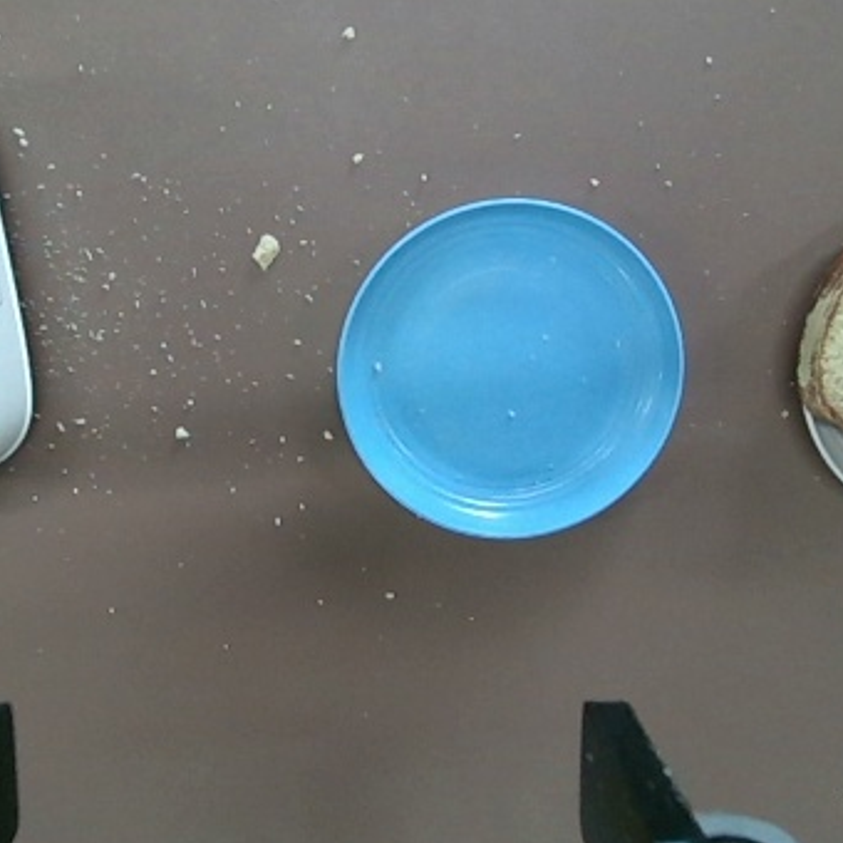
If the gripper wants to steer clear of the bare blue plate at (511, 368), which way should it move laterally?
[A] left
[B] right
A
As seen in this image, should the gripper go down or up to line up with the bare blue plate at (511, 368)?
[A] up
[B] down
A
